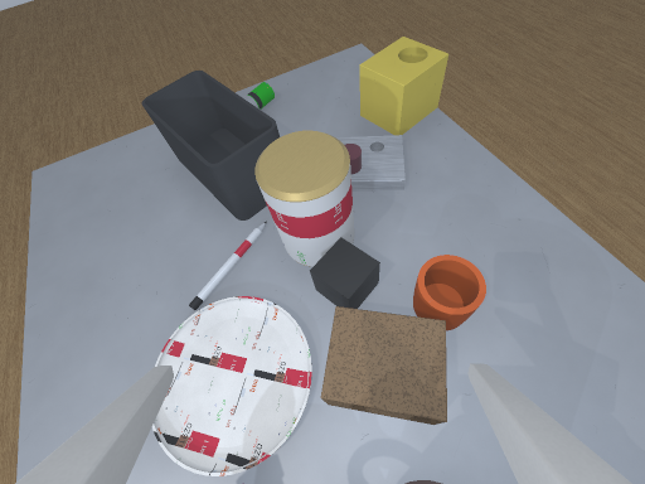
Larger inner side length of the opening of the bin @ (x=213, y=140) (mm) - 152 mm
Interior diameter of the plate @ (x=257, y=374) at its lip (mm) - 132 mm
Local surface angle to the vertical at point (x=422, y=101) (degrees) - 0°
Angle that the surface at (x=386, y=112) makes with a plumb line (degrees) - 0°
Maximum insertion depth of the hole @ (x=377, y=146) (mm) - 13 mm
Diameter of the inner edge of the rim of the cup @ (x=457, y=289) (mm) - 40 mm
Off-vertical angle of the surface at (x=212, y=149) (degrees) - 90°
